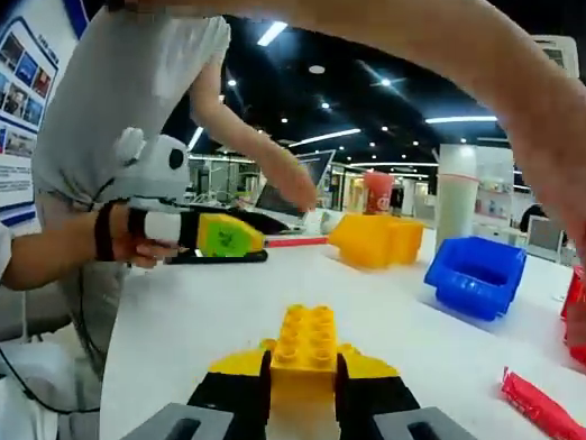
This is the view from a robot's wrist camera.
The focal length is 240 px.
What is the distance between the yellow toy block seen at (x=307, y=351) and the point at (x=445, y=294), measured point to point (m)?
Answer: The Euclidean distance from the yellow toy block seen at (x=307, y=351) to the point at (x=445, y=294) measures 0.222 m.
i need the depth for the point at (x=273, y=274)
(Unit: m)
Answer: The point at (x=273, y=274) appears at a camera distance of 0.324 m.
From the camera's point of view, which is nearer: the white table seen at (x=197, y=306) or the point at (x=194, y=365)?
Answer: Between the white table seen at (x=197, y=306) and the point at (x=194, y=365), the one that comes first in depth is the point at (x=194, y=365).
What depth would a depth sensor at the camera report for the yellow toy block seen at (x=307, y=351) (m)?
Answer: The camera is separated from the yellow toy block seen at (x=307, y=351) by 0.104 m.
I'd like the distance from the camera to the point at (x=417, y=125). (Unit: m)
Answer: Looking through the camera, the point at (x=417, y=125) is about 3.975 m away.
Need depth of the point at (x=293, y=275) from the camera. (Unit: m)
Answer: The point at (x=293, y=275) is at a depth of 0.325 m.
